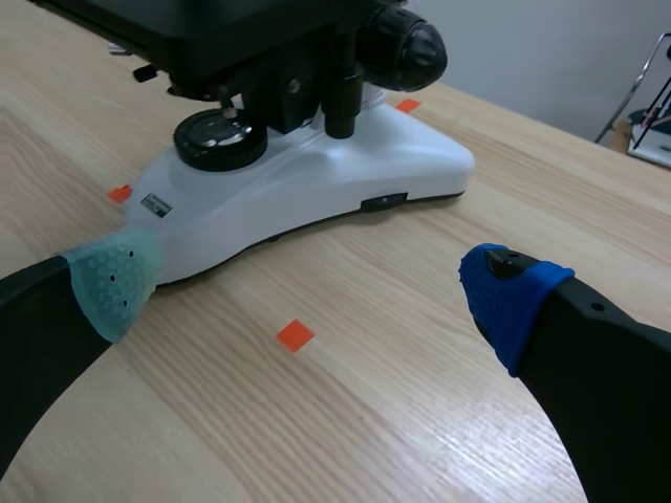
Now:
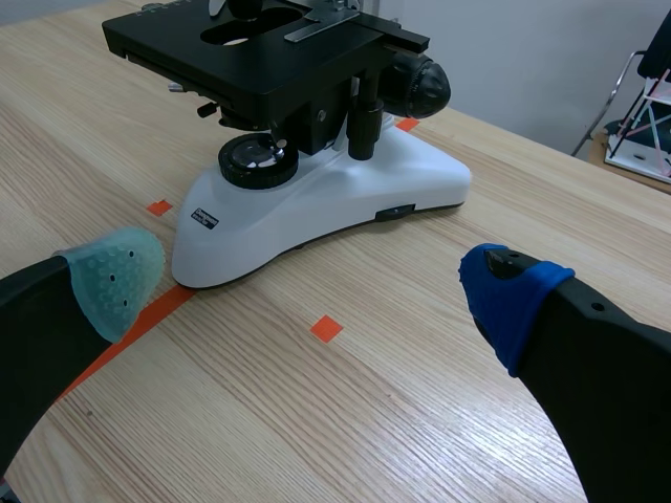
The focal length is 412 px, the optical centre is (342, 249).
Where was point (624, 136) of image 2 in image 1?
[649, 126]
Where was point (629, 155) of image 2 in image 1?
[655, 146]
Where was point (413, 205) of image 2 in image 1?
[405, 194]
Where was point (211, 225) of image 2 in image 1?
[162, 213]
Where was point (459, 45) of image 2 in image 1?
[473, 29]
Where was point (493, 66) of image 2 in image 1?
[509, 52]
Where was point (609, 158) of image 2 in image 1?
[632, 150]
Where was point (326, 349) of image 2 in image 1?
[292, 360]
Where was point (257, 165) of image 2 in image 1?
[217, 143]
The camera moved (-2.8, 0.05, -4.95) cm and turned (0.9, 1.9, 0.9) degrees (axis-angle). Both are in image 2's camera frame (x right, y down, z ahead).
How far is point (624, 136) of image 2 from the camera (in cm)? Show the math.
Same point in image 1: (649, 126)
Lens distortion: small
With the camera's turn undone = (649, 126) rotated by (-0.9, -1.9, -0.9) degrees = (625, 131)
Disparity in y = 131 - 136 = -5 px, too small to triangulate
Depth by eye: about 109.2 cm
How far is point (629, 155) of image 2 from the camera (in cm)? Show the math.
Same point in image 1: (655, 146)
Lens distortion: small
With the camera's turn undone = (655, 146) rotated by (-0.9, -1.9, -0.9) degrees = (631, 151)
Disparity in y = 151 - 155 = -4 px, too small to triangulate
Depth by eye: about 109.5 cm
